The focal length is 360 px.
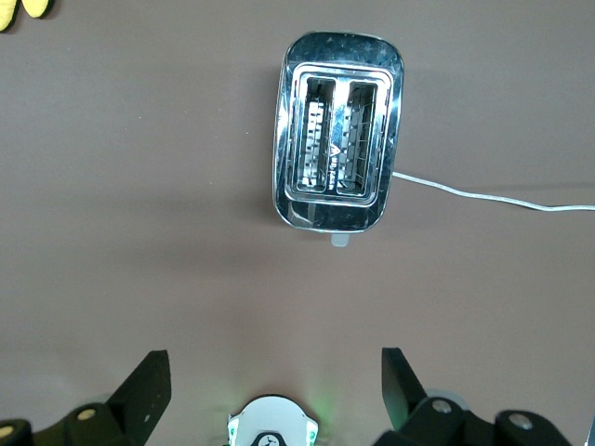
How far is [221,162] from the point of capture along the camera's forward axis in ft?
2.080

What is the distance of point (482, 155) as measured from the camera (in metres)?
0.627

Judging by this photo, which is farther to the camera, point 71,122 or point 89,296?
point 89,296

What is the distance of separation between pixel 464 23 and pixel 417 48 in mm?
82

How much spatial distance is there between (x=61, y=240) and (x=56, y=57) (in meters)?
0.322

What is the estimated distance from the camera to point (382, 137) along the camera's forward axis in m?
0.449

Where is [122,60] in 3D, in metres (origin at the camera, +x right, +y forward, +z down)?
(-0.297, 0.597, -0.274)

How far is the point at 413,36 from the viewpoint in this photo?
0.584 meters

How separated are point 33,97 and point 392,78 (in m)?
0.601

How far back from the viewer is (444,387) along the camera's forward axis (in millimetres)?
738

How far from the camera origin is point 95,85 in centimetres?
60.6

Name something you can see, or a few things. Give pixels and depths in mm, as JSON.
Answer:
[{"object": "toaster", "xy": [337, 134], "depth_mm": 447}]

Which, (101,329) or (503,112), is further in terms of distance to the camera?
(101,329)

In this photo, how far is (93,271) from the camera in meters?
0.686

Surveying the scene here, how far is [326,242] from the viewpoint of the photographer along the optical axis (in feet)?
2.191

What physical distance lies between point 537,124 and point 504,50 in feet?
0.456

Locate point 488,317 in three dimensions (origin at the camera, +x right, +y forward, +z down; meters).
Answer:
(0.370, 0.700, 0.182)

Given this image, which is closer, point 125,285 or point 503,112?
point 503,112
